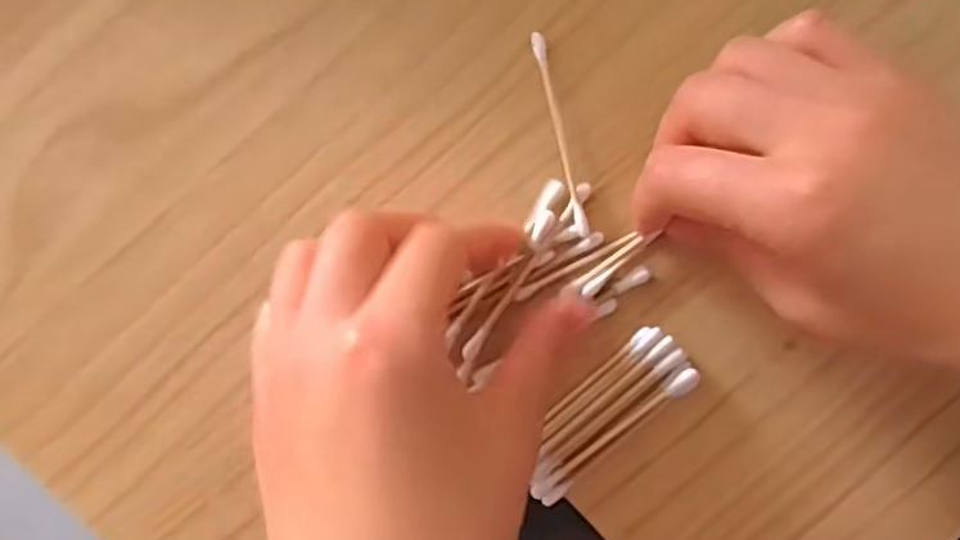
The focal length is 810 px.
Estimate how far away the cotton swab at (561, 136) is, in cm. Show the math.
Edge pixels: (535, 31), (583, 235)
Physical span ≈ 7.2 cm
Span in pixels = sqrt((583 - 535)^2 + (235 - 31)^2) = 210 px
Distance from the camera = focal length * physical span / span in pixels = 810 * 7.2 / 210 = 27.8 cm
